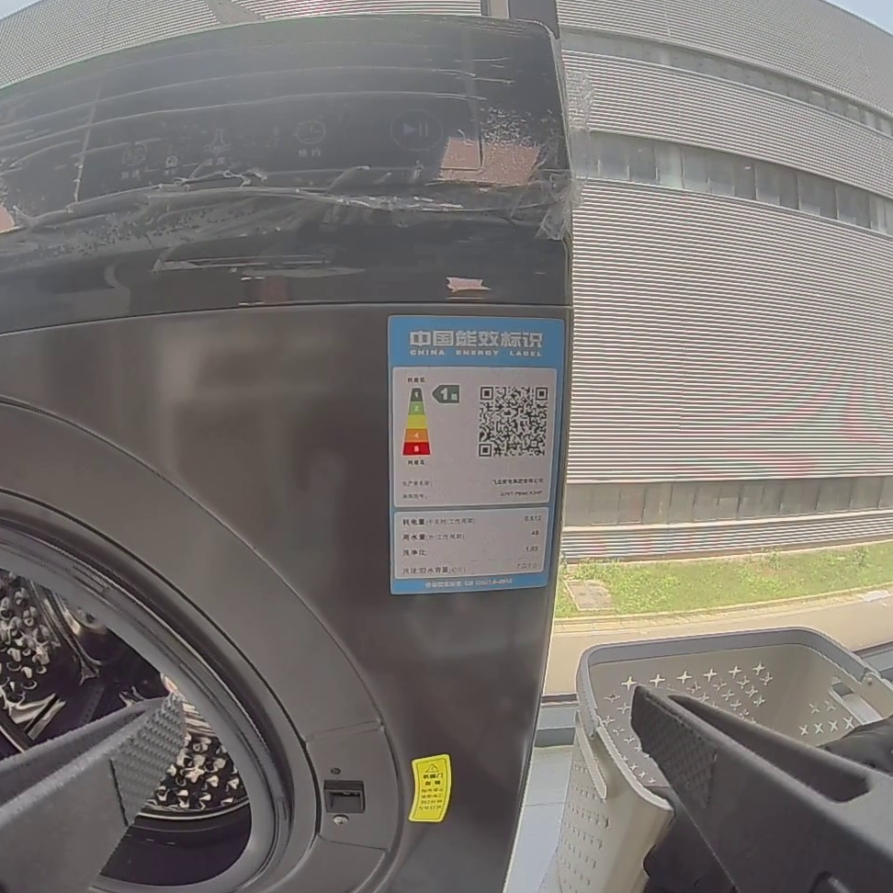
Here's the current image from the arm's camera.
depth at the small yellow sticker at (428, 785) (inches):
8.6
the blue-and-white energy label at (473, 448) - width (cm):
6.5
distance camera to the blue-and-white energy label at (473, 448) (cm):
17.8
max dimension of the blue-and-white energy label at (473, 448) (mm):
109
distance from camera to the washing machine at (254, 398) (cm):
17.3
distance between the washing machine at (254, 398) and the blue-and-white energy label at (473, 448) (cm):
8.4
